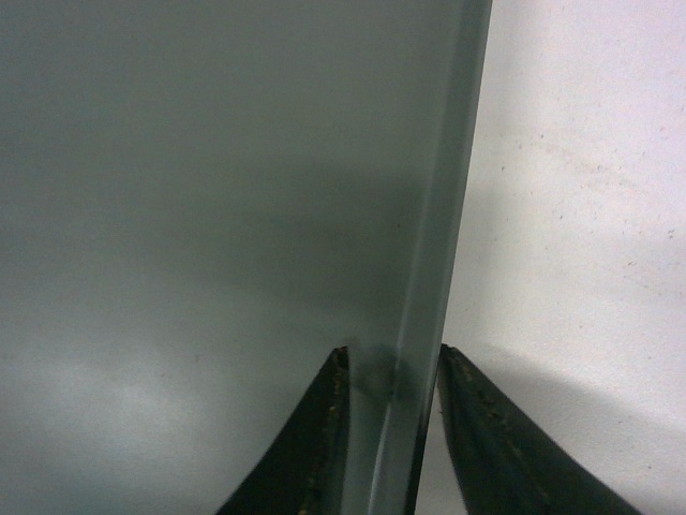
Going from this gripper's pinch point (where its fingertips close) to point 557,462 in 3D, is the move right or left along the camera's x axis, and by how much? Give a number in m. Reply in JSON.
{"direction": "right", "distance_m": 0.023}

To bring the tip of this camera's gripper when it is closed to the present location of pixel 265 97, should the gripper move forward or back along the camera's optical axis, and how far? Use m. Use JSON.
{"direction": "forward", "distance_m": 0.028}

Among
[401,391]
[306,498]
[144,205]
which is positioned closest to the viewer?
[306,498]

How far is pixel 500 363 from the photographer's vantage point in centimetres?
10.9

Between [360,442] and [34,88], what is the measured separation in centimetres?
14.6

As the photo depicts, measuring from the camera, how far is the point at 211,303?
11.3 cm

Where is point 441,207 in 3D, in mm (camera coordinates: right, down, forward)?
(24, -16, 115)

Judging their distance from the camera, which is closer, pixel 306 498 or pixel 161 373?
pixel 306 498

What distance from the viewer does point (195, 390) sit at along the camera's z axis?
0.109 m

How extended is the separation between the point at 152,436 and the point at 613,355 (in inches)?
4.65

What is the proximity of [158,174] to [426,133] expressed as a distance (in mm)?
78

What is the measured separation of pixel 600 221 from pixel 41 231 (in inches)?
6.26

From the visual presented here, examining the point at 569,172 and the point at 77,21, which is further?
the point at 77,21

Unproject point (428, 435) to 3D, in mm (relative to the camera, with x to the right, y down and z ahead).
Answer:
(18, 40, 104)

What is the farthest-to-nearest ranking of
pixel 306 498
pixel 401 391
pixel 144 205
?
1. pixel 144 205
2. pixel 401 391
3. pixel 306 498

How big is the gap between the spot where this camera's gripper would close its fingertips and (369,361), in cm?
0.8

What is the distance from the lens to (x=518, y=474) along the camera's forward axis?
0.211 feet

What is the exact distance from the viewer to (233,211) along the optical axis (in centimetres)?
12.3

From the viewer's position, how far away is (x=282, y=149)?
0.126 m

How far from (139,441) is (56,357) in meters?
0.032

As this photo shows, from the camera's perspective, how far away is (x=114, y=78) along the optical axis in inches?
5.32

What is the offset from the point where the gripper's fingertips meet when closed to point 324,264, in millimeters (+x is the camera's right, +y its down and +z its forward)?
(-16, -23, 13)

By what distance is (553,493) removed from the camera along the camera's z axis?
2.42 inches

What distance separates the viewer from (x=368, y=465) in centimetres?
10.4

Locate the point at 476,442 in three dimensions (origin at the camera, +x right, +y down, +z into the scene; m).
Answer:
(0.022, 0.031, 0.075)

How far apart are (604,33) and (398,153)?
0.241 feet
